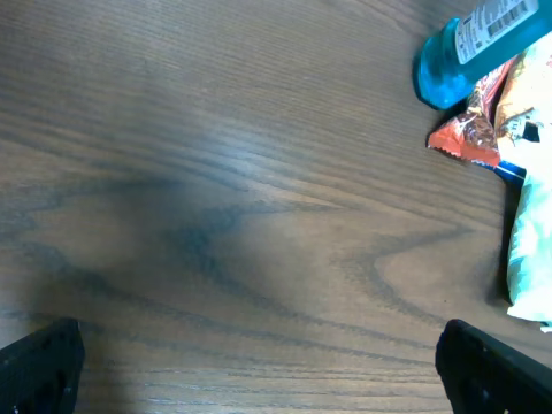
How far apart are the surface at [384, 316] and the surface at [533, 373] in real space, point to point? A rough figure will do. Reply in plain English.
Straight-line distance, the surface at [384, 316] to the surface at [533, 373]: 17 cm.
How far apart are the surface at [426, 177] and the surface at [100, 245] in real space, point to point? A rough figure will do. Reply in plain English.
Straight-line distance, the surface at [426, 177] to the surface at [100, 245]: 23 cm.
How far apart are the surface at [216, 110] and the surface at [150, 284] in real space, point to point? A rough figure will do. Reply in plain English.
Straight-line distance, the surface at [216, 110] to the surface at [150, 284]: 11 cm.
